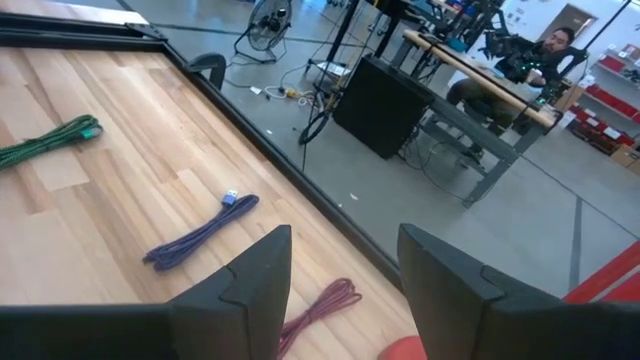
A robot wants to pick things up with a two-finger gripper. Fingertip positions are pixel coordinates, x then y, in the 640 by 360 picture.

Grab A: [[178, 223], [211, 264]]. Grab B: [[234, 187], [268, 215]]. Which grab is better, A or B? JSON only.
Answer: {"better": "A", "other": "off_balance"}

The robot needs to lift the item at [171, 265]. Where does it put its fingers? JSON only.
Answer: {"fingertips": [[201, 219], [223, 237]]}

